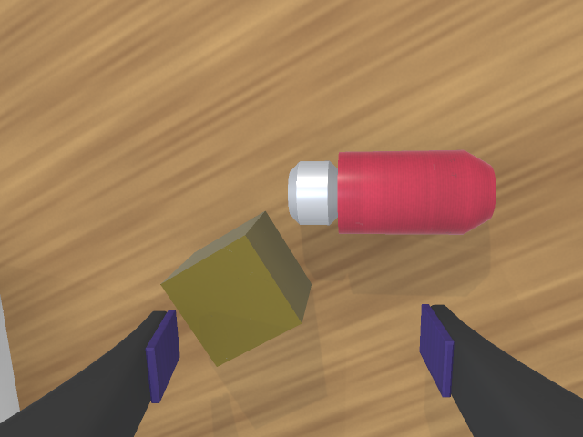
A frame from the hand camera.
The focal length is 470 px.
- Depth to the cube at (240, 289), please.
A: 13 cm
B: 6 cm
C: 28 cm
D: 58 cm
- A: 13 cm
- Determine whether the plug at (394, 192) is located at a distance greater than 6 cm from the camera.
A: Yes
B: No
- A: Yes
- Looking at this photo, is point (347, 402) or point (545, 189) farther from where the picture was taken?
A: point (347, 402)
B: point (545, 189)
- A: point (347, 402)
- distance camera point (0, 108)
A: 2 cm
B: 4 cm
C: 8 cm
D: 16 cm
- D: 16 cm
- how far apart the plug at (394, 192) and the cube at (240, 289)
A: 19 cm
B: 5 cm
C: 10 cm
- B: 5 cm
- Let me know the depth of point (255, 25).
A: 29 cm
B: 14 cm
- B: 14 cm
- What's the camera depth reading for point (482, 6)?
A: 31 cm
B: 8 cm
C: 20 cm
D: 13 cm
- D: 13 cm
- Depth to point (453, 125), please.
A: 91 cm
B: 49 cm
C: 26 cm
D: 14 cm
- D: 14 cm
